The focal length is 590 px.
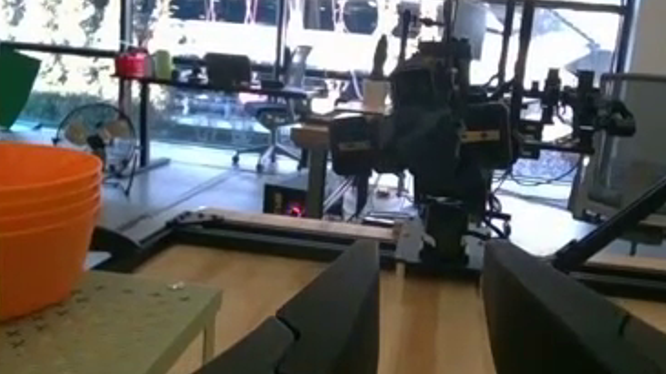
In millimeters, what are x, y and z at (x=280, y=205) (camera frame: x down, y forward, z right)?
(89, 3013, -259)

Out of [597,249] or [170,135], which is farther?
[170,135]

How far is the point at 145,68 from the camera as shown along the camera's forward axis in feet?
15.125

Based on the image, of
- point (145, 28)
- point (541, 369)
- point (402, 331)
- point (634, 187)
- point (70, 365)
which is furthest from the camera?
point (145, 28)

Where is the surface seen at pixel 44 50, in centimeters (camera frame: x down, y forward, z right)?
(-108.1, 479.2, -225.7)

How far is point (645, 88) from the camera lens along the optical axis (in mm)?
2150

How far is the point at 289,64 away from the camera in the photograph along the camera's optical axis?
452.2 cm

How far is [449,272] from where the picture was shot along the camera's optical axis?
0.768 m

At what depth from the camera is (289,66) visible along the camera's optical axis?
178.31 inches

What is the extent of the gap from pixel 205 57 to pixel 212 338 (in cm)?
440.5

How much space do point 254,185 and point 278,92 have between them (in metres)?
0.712

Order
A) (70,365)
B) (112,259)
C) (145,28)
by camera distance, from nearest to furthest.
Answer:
(70,365)
(112,259)
(145,28)

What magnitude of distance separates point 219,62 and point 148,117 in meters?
0.740

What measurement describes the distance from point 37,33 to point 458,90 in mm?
4992

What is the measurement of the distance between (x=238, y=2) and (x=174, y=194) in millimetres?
1565

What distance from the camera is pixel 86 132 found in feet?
15.605

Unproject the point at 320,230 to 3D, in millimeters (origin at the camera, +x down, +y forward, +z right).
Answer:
(64, 881, -17)

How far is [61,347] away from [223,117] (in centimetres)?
449.3

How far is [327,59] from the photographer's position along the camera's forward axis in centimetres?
449.9

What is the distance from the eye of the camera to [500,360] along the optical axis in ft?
0.310

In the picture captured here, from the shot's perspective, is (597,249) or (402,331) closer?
(402,331)

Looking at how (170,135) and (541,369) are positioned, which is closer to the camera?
(541,369)

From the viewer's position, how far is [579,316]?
7.3 cm
